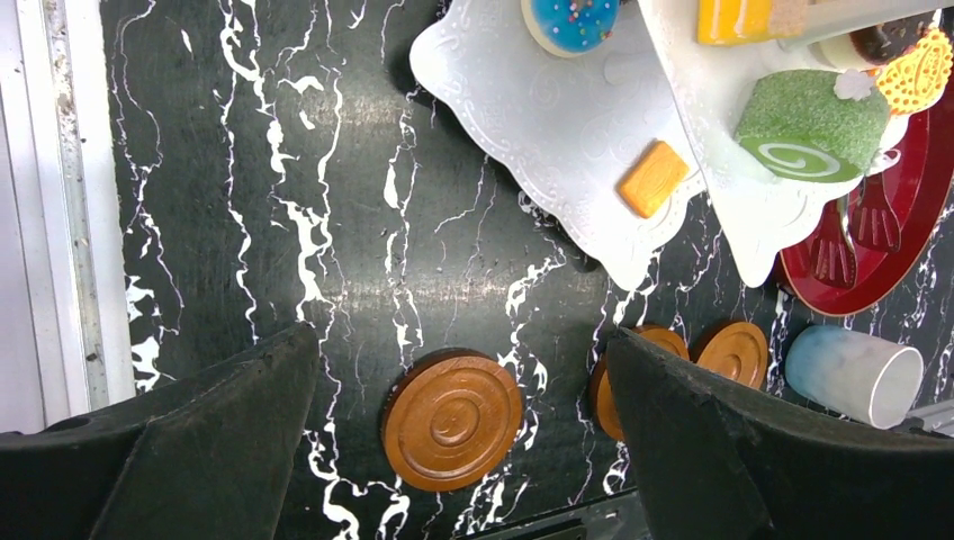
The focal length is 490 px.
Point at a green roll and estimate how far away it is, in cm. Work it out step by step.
Pixel: (809, 132)
Endpoints: (791, 178), (833, 72)
Span in the image = √((833 − 791)² + (178 − 72)²) = 114 px
Physical span ≈ 5.5 cm
Distance from the camera = focal length × physical span ÷ span in the image = 490 × 5.5 ÷ 114 = 23.6 cm
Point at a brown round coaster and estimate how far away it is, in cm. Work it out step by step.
Pixel: (455, 407)
Endpoints: (398, 473), (503, 368)
Span in the image = √((503 − 398)² + (473 − 368)²) = 148 px
Physical span ≈ 10.8 cm
Distance from the camera = focal length × physical span ÷ span in the image = 490 × 10.8 ÷ 148 = 35.8 cm
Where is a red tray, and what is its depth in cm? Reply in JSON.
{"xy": [919, 177], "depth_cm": 55.8}
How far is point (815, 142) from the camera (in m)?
0.217
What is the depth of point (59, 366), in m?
0.266
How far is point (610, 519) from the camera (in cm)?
47.9
